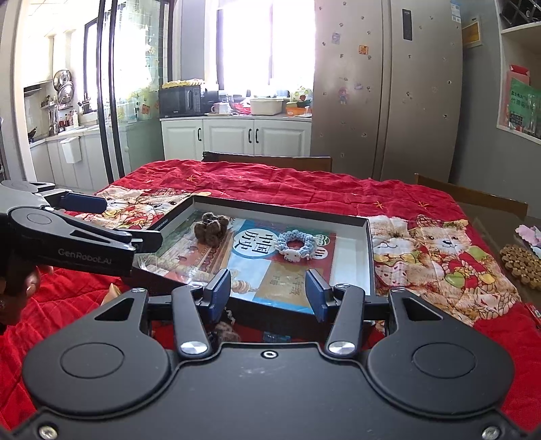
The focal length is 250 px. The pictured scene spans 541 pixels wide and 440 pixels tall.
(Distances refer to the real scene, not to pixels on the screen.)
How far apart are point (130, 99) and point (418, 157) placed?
2.228 m

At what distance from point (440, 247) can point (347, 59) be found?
3.957 ft

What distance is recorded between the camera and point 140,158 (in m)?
2.070

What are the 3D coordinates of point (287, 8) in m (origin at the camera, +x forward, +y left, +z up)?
(1.701, -0.170, 1.821)

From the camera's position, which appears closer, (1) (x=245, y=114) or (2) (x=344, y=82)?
(2) (x=344, y=82)

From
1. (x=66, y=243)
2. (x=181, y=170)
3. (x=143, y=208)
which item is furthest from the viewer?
(x=181, y=170)

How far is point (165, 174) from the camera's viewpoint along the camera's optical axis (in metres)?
0.673

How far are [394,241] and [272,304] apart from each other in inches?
9.76

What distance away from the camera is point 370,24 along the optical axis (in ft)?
3.318

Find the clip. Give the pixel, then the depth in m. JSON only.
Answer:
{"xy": [211, 230], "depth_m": 0.365}

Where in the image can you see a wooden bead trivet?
(520, 267)

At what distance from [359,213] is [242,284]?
0.943ft

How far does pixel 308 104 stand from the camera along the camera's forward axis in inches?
71.29

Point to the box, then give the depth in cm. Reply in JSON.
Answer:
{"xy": [368, 257], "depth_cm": 31.4}

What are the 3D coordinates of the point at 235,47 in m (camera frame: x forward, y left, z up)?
(2.009, 0.313, 1.566)

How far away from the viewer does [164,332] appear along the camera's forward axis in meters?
0.233

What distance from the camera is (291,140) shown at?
5.908 ft

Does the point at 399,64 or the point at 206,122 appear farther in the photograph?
the point at 206,122

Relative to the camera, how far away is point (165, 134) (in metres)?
2.070

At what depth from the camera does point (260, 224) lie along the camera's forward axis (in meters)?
0.424
